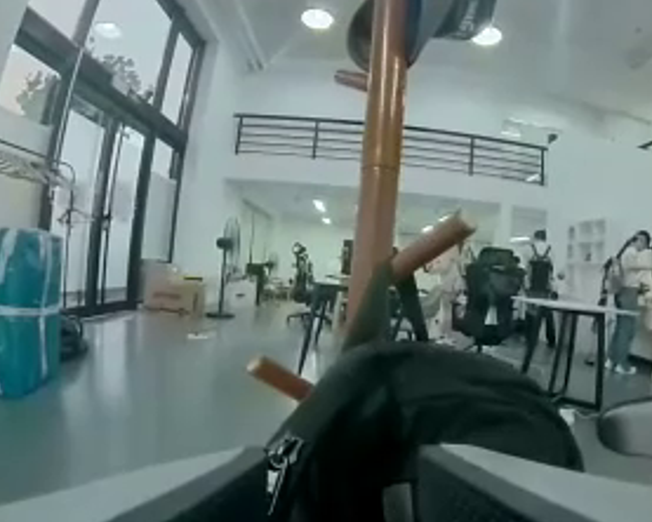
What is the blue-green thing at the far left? It is a large, blue-green wrapped bundle with a pale band around it.
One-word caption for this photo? Workspace
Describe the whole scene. A brown wooden coat stand with a black bag hanging on it stands close to the camera in a bright, white-walled room. Behind it are tables, chairs, a standing fan and a few people. Tall dark-framed windows and doors are on the left, and a black railing runs along an upper level.
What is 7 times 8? 56
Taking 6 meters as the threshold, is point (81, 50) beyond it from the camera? nope
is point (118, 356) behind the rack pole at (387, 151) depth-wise yep
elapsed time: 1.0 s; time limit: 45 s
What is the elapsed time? 1.0 s
